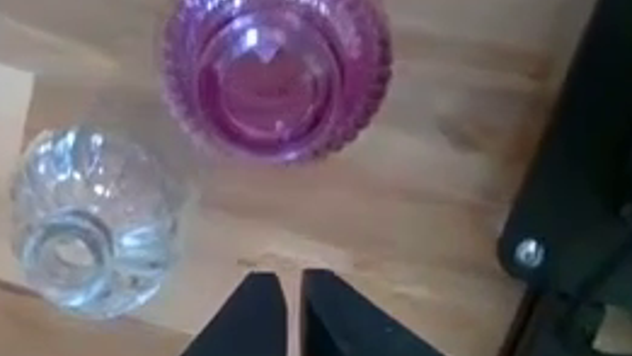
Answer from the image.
**Question:** whats closer to the camera point 516,340 or point 35,202
Use a full sentence.
**Answer:** In the comparison between point 516,340 and point 35,202, the closer to the camera is point 35,202.

**Question:** Estimate depth: point 139,56. Use a full sentence.
**Answer:** The depth of point 139,56 is 28.4 cm.

**Question:** 10 cm: is point 502,226 farther than that from the camera?
**Answer:** Yes.

**Question:** How far are point 516,340 and point 139,56 from each other? Use a full sentence.
**Answer:** As the crow flies, point 516,340 to point 139,56 is 18.1 cm.

**Question:** Distance of point 27,168 relative to point 502,226? Use a full sentence.
**Answer:** The estimated distance from point 27,168 to point 502,226 is 17.6 cm.

**Question:** distance camera point 27,168
Use a full sentence.
**Answer:** The scene depth at point 27,168 is 25.0 cm.

